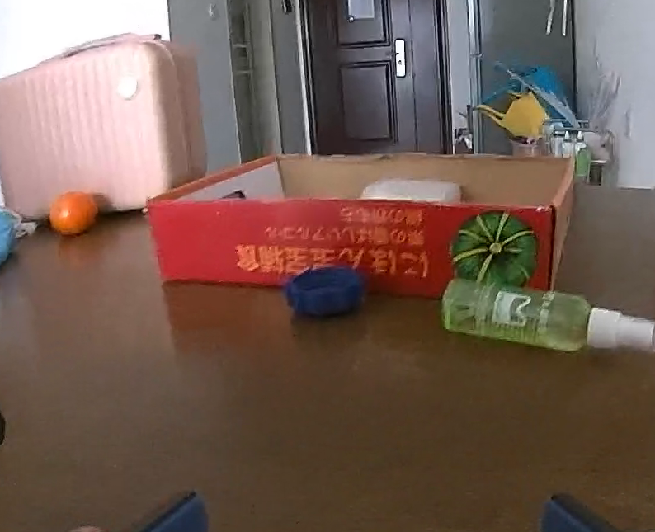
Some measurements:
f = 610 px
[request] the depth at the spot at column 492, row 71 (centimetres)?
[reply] 304.3 centimetres.
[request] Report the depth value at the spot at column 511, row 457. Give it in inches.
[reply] 9.6 inches.
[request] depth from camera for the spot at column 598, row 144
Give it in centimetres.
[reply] 203.5 centimetres.
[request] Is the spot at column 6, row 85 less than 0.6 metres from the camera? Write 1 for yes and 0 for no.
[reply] 0
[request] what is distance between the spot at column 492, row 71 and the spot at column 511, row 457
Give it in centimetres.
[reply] 311.1 centimetres.
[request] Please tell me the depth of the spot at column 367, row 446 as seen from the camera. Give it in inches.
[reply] 10.4 inches.
